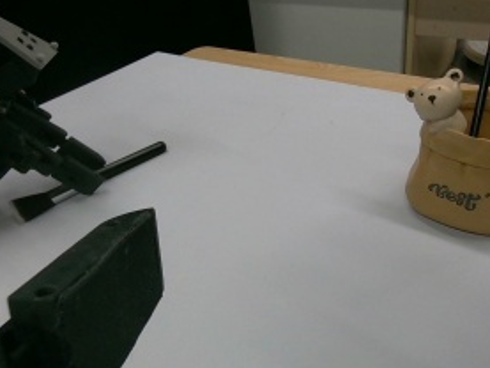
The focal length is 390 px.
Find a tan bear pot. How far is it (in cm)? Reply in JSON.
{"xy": [478, 168], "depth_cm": 23.2}
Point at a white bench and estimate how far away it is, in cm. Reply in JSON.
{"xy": [276, 227], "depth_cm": 29.7}
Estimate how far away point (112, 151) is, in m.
0.421
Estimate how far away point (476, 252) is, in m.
0.255
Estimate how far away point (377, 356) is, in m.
0.208
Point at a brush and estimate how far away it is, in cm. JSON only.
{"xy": [112, 168], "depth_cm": 37.9}
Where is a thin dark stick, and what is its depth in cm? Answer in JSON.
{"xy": [482, 92], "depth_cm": 25.9}
